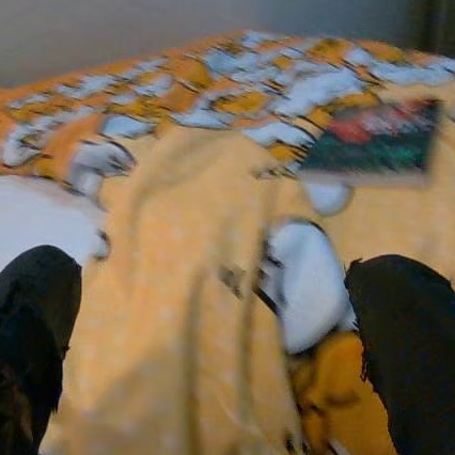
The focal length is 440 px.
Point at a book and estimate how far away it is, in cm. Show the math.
Pixel: (378, 144)
Edges: (317, 140), (431, 142)
Apparent span = √((431 − 317)² + (142 − 140)²) = 114 px
Real span ≈ 12.8 cm
Distance from the camera = focal length × real span / apparent span = 440 × 12.8 / 114 = 49.4 cm
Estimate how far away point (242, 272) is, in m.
0.330
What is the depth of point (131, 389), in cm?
29.8
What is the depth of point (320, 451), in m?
0.306
